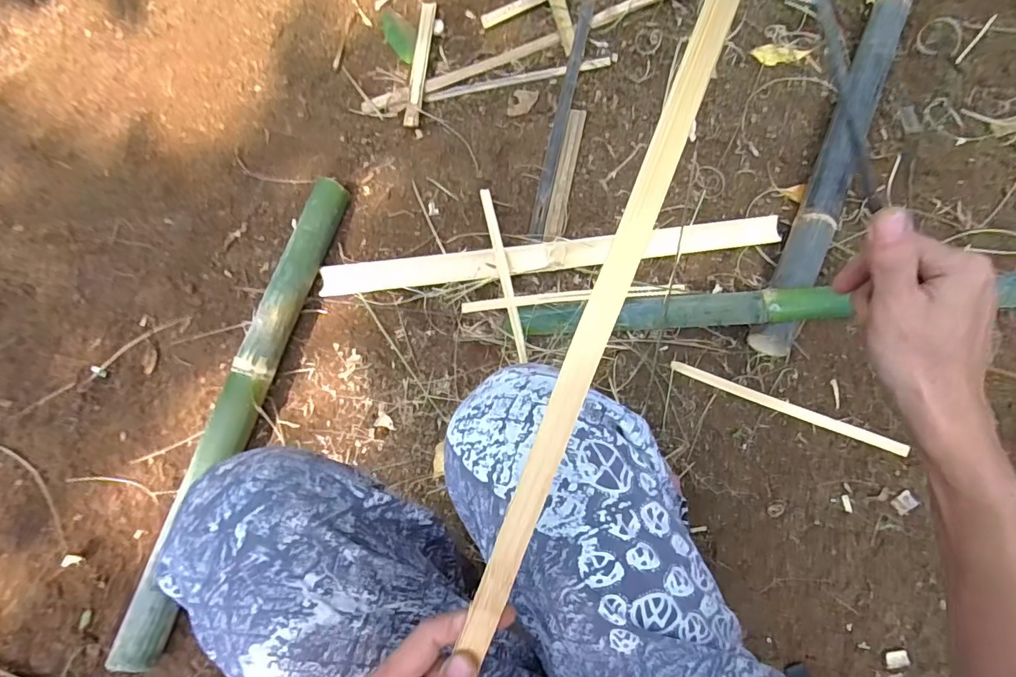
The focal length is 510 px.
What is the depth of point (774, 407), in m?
0.760
